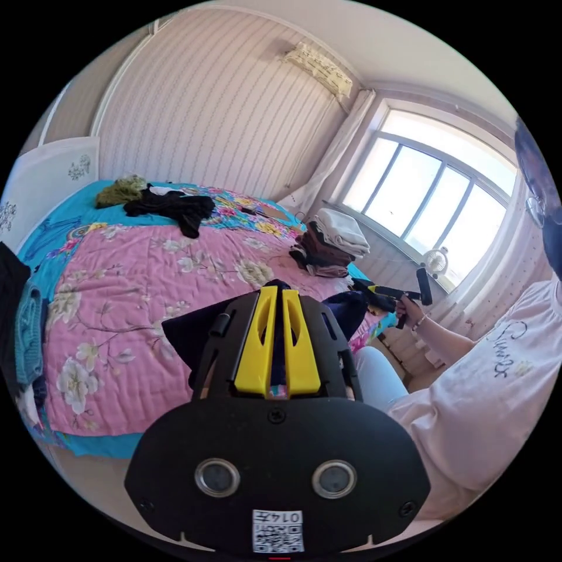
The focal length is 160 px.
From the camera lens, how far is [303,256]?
3.351 feet

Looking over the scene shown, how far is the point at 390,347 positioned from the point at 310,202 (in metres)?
2.38

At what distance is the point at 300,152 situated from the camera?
6.435 ft

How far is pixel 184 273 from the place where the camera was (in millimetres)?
564

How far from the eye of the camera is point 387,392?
42.0cm

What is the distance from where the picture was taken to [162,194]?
3.289 feet

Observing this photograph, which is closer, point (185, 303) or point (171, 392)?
point (171, 392)

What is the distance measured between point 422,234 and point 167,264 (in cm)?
239.7

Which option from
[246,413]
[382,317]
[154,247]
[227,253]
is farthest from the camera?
[382,317]

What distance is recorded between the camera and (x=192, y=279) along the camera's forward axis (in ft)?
1.86

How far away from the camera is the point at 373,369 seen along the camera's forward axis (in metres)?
0.55

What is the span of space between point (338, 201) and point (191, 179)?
7.009 feet

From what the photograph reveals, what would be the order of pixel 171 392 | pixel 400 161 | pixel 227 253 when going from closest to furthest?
1. pixel 171 392
2. pixel 227 253
3. pixel 400 161

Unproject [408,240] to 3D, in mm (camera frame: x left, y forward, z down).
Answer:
(-1559, 1659, -579)

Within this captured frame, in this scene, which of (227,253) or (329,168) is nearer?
(227,253)

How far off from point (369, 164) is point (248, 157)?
5.771ft

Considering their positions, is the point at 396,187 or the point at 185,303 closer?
the point at 185,303

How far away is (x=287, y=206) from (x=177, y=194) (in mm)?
1586

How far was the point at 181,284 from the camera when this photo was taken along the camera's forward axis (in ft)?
1.71

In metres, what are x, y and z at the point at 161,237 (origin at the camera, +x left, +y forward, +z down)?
(0.590, 0.650, -0.239)

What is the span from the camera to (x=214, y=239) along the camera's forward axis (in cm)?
82.4

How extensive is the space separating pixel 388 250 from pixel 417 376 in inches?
61.53

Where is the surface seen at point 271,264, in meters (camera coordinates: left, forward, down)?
(0.063, 0.884, -0.119)
